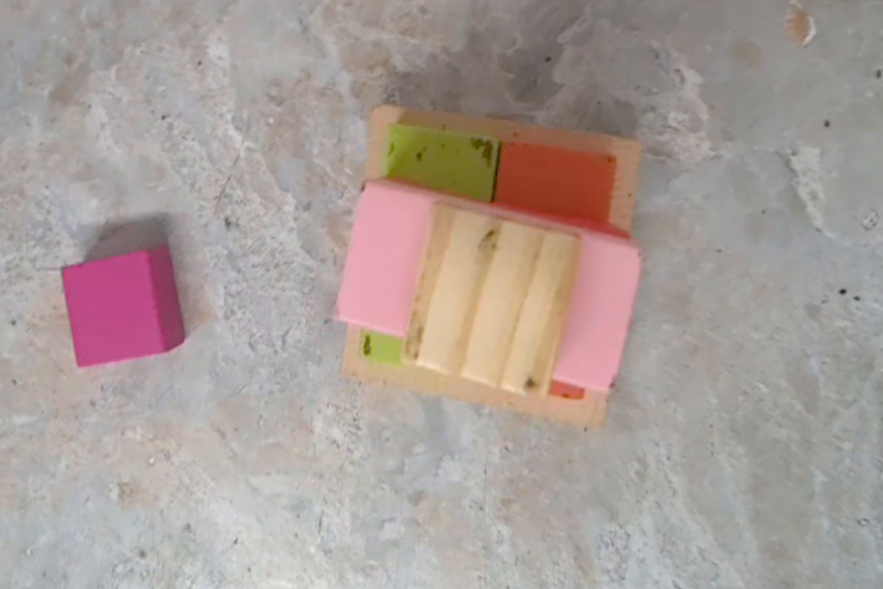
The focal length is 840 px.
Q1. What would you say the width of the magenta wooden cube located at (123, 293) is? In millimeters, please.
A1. 33mm

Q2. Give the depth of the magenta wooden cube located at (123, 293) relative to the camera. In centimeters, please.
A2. 25cm

